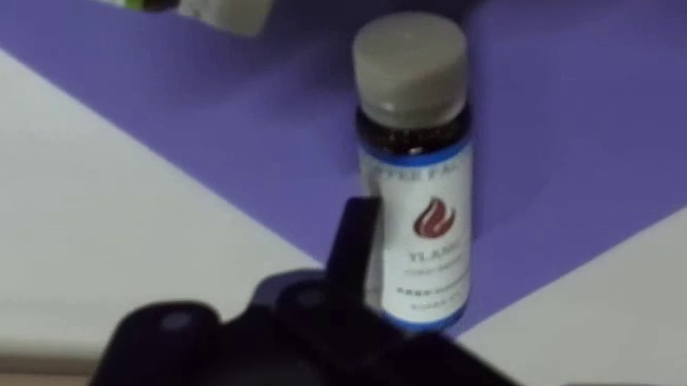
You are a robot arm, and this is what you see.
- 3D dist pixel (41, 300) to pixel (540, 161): 13 cm
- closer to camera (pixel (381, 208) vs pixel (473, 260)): pixel (381, 208)
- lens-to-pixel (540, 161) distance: 19 cm
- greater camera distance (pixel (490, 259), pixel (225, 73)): pixel (490, 259)
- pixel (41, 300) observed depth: 21 cm
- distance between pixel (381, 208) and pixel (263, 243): 6 cm
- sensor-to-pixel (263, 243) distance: 20 cm
